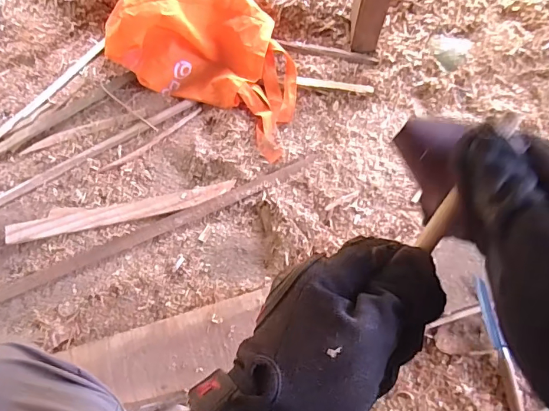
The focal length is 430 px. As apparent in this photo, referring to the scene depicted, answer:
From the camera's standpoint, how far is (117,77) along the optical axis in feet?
2.96

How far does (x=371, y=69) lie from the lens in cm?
91.8

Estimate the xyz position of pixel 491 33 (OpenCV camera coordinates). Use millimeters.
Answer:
(453, -362, 926)

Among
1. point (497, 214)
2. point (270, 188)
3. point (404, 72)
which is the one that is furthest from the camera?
point (404, 72)

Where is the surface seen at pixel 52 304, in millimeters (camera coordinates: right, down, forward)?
(-382, 169, 726)

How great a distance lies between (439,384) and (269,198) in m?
0.41

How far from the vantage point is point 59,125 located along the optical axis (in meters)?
0.87

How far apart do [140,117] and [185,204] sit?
0.747ft

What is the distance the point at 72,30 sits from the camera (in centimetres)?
91.6

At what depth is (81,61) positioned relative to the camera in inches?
36.03

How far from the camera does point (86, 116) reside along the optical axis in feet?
2.88

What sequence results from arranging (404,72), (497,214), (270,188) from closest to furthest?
1. (497,214)
2. (270,188)
3. (404,72)

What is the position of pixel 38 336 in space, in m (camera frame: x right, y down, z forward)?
(-0.389, 0.215, 0.696)

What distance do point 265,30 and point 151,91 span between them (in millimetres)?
270

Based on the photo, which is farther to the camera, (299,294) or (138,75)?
(138,75)

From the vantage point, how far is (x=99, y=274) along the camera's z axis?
75.4cm

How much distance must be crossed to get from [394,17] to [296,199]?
458 millimetres

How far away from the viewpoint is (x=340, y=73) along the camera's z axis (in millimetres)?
920

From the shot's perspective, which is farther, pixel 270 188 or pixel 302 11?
pixel 302 11

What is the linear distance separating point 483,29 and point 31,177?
0.98m

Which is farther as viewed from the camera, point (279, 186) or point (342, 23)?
point (342, 23)

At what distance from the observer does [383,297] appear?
220mm

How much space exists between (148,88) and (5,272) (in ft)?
1.48
